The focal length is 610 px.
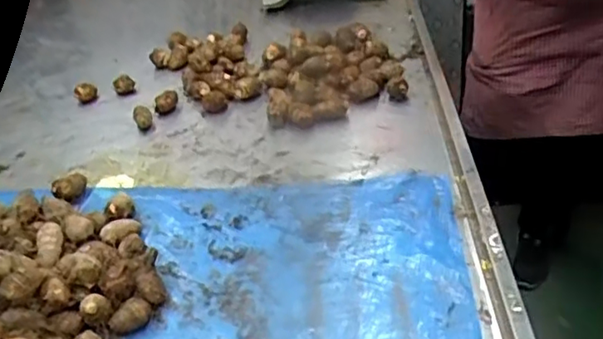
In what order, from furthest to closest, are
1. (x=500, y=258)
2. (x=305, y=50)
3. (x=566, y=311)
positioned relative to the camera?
(x=566, y=311)
(x=305, y=50)
(x=500, y=258)

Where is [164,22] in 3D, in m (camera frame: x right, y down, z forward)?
(-0.329, -0.353, 1.461)

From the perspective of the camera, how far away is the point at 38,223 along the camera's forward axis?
0.809m

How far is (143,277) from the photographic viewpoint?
730 mm

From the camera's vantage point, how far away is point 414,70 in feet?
3.564

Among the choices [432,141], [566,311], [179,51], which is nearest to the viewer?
[432,141]

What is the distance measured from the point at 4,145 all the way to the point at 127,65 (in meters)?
0.315

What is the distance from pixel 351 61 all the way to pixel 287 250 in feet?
1.447

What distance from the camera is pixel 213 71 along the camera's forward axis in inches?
45.19

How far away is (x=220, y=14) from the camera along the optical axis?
149.8 cm

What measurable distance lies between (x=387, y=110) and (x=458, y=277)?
39.9 cm

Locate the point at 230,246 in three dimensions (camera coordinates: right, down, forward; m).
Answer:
(-0.095, 0.102, 0.810)

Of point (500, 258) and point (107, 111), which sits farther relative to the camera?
point (107, 111)

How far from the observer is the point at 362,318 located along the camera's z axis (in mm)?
691

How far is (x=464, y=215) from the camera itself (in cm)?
80.8

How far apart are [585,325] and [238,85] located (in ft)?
3.716

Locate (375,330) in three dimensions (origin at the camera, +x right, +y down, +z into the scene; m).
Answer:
(0.083, 0.179, 0.677)

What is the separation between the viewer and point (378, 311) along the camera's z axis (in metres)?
0.696

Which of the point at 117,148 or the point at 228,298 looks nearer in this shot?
the point at 228,298

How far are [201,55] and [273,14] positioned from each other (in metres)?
0.325

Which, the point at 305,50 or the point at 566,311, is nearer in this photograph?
the point at 305,50

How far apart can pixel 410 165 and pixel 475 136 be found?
58.4 cm

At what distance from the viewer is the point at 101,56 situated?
4.293ft
